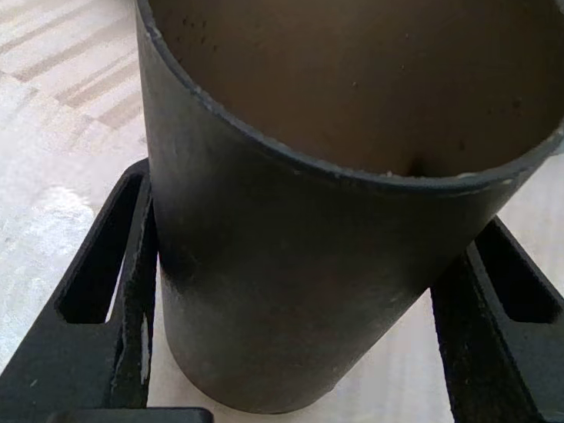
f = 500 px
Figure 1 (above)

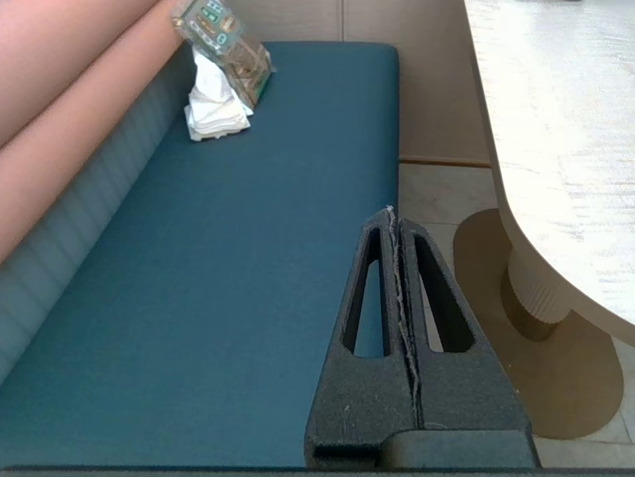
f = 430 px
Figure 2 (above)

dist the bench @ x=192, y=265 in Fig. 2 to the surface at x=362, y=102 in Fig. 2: 24.3 in
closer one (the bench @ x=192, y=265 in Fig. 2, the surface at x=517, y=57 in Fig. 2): the surface at x=517, y=57 in Fig. 2
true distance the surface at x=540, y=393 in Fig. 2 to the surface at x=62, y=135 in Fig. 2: 44.5 in
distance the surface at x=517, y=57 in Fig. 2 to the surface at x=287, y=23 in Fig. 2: 40.3 in
